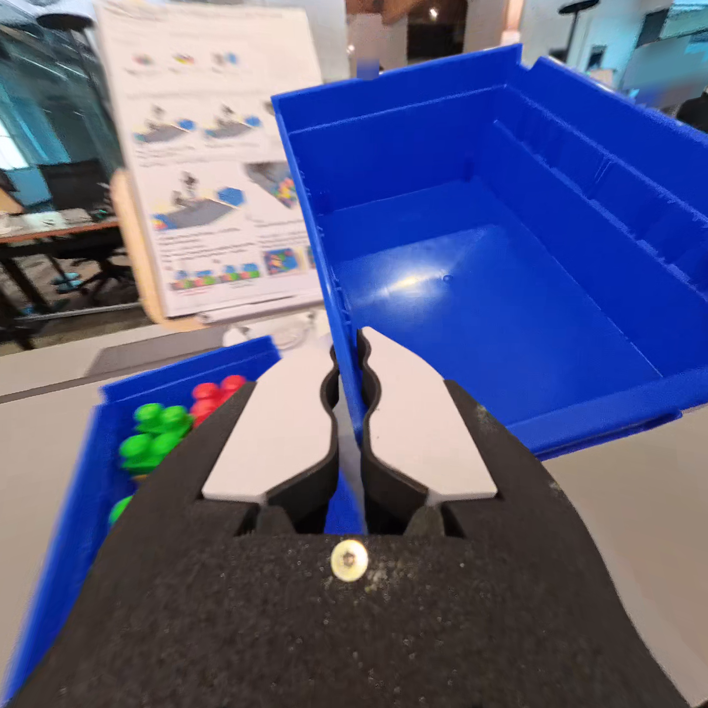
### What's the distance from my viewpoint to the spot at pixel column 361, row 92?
I'd estimate 0.243 m.

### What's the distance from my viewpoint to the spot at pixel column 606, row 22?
I'd estimate 4.846 m.

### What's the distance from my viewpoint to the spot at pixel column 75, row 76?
I'd estimate 4.157 m.

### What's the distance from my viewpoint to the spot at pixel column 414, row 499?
I'd estimate 0.065 m.

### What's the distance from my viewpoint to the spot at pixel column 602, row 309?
I'd estimate 0.217 m.

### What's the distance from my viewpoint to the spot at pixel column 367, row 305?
I'd estimate 0.246 m.

